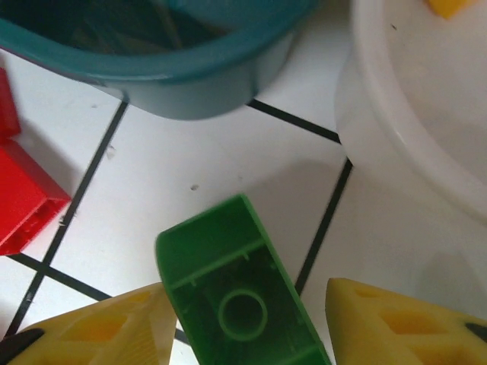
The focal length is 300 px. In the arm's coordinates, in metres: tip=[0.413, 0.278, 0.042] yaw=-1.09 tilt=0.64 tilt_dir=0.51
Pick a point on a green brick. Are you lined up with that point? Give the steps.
Green brick: at (236, 296)
Going straight down, the gripper lands at: (249, 296)
Offset right in the image ≈ -0.003 m
Offset up in the image ≈ 0.003 m
Image right, in the arm's axes = (cos(yaw), sin(yaw)) = (cos(-1.09), sin(-1.09)) = (0.462, -0.887)
Image up, in the arm's axes = (-sin(yaw), cos(yaw)) = (0.887, 0.462)
Move = offset right × image right + offset up × image up = -0.003 × (0.462, -0.887) + 0.003 × (0.887, 0.462) = (0.001, 0.004) m
Target = tip + move = (0.413, 0.278) + (0.001, 0.004) = (0.414, 0.282) m
Length of the move = √(0.001² + 0.004²) = 0.004 m
Lined up (within 0.02 m)? 0.004 < 0.02, so yes
